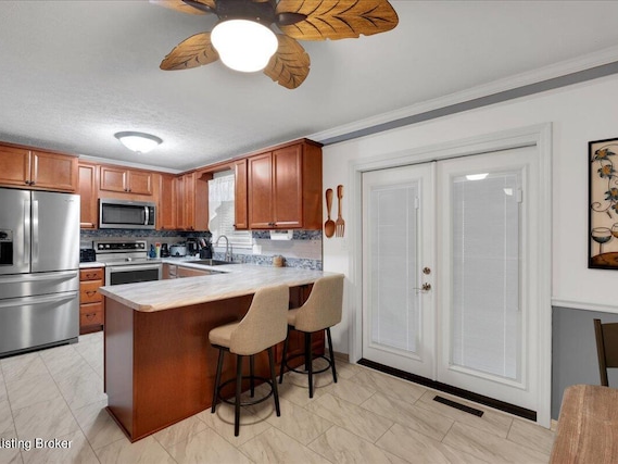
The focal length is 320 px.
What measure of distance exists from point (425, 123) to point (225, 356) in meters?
2.57

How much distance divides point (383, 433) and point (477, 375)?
1.00 metres

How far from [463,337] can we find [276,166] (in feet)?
8.12

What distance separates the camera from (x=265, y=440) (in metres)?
2.04

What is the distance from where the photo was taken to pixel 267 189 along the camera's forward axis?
373cm

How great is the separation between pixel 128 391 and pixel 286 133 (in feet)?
8.98

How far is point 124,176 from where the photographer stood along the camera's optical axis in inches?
182

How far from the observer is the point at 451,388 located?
2.76 m

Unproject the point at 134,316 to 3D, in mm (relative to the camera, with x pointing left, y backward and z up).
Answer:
(1108, -2009, -535)

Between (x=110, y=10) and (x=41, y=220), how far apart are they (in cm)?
296

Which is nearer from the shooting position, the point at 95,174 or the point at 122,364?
the point at 122,364

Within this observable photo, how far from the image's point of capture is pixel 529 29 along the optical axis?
179 cm

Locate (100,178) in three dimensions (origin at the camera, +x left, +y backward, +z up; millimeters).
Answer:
(2894, -4384, 737)

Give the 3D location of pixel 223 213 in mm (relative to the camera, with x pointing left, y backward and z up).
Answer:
(1313, -4885, 281)

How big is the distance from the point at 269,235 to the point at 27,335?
9.46 feet

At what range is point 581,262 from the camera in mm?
2150

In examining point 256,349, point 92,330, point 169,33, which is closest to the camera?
point 169,33

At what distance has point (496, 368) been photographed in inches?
101

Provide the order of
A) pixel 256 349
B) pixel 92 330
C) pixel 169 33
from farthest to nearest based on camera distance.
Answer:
pixel 92 330
pixel 256 349
pixel 169 33

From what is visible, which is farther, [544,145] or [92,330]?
[92,330]

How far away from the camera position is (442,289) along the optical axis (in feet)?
9.31

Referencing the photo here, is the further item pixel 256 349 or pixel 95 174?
pixel 95 174

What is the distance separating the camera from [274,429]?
2157 millimetres
